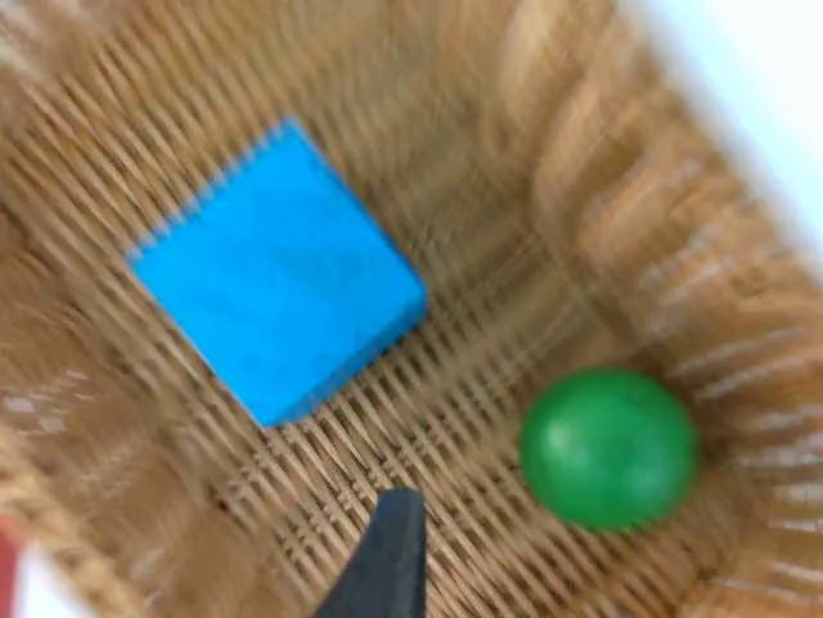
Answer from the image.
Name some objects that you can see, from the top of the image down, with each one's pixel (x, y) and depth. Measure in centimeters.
1. brown wicker basket: [561, 209], 22.6 cm
2. blue block: [278, 277], 18.2 cm
3. green ball: [606, 448], 20.1 cm

